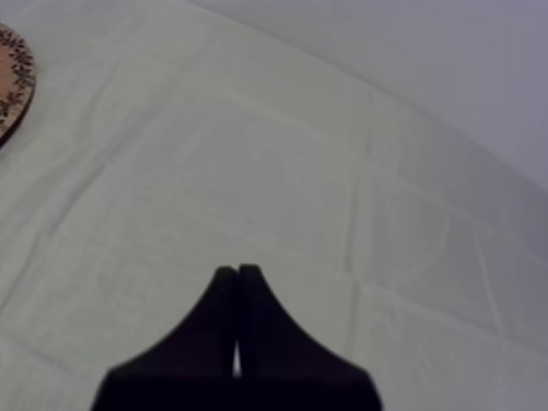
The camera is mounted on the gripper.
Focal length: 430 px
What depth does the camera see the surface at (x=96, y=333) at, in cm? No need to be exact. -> 25
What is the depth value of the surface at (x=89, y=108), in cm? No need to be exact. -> 39
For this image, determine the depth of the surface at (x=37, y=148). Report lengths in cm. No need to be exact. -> 34
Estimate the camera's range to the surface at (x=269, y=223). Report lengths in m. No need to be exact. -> 0.36
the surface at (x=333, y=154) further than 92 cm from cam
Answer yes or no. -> No
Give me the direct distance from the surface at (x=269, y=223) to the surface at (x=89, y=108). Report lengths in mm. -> 217
